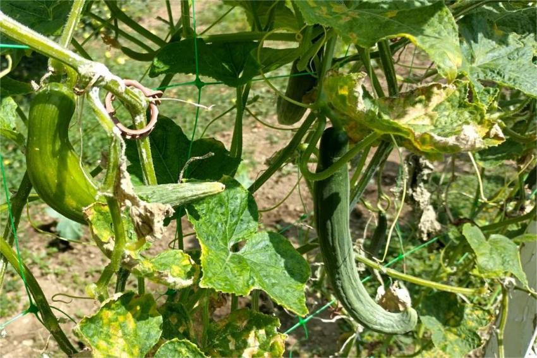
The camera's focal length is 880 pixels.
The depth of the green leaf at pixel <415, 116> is 965 mm.
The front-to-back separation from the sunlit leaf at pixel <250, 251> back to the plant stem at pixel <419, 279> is 269 mm.
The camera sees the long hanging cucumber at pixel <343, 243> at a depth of 1051 mm.
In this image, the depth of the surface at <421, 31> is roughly 884 mm.
